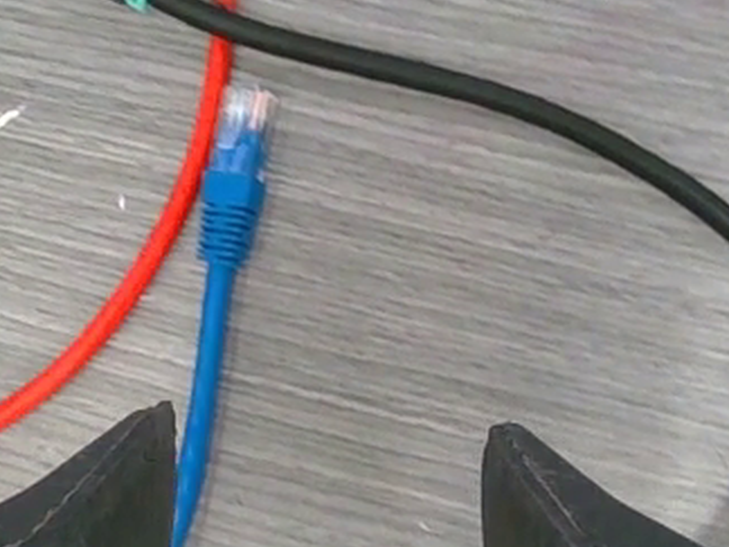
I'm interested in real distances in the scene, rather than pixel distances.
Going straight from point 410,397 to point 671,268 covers 0.069m.
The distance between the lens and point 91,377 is 0.240m.
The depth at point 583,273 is 0.234m.
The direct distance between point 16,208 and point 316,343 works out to 0.084m.
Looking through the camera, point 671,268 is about 0.232m away.
